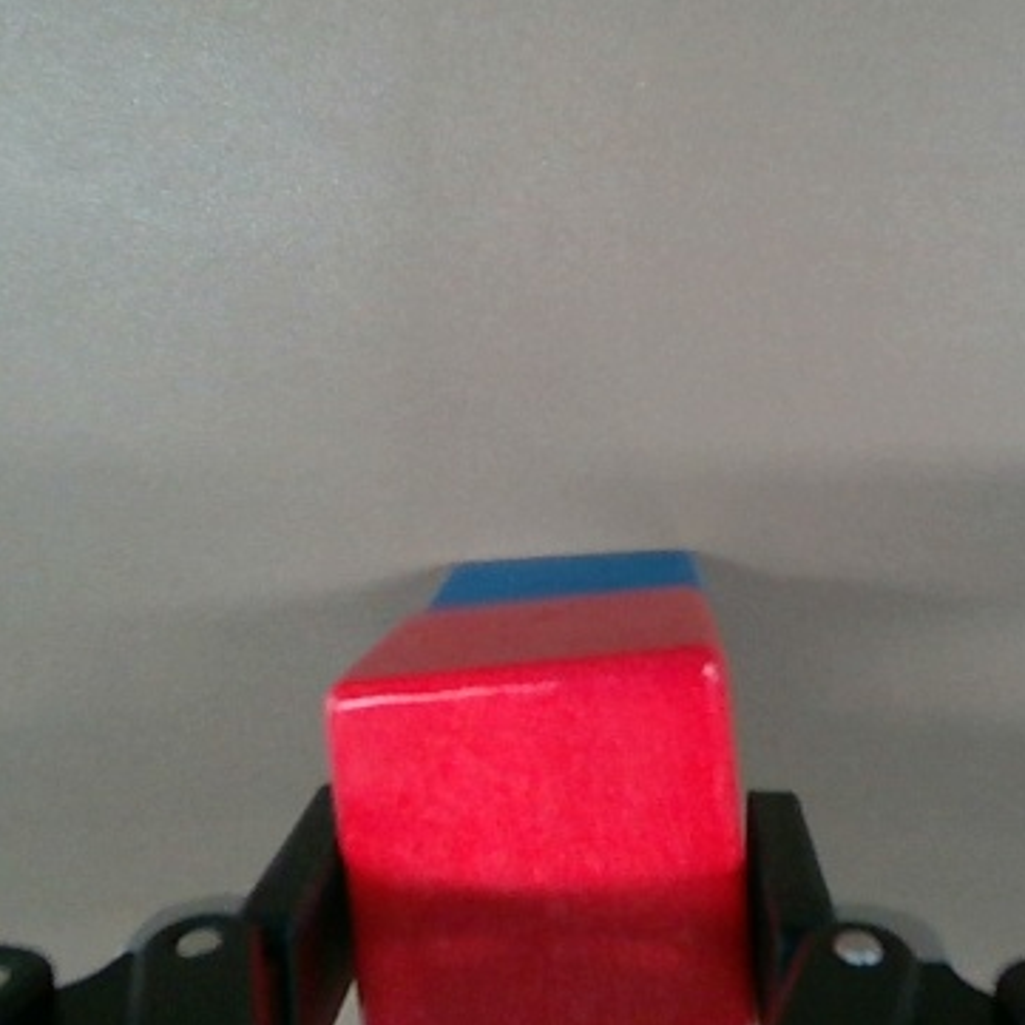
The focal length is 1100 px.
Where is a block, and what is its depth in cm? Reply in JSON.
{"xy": [535, 785], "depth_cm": 13.6}
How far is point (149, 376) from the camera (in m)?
0.22
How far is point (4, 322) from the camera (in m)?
0.22
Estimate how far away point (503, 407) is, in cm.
22.2
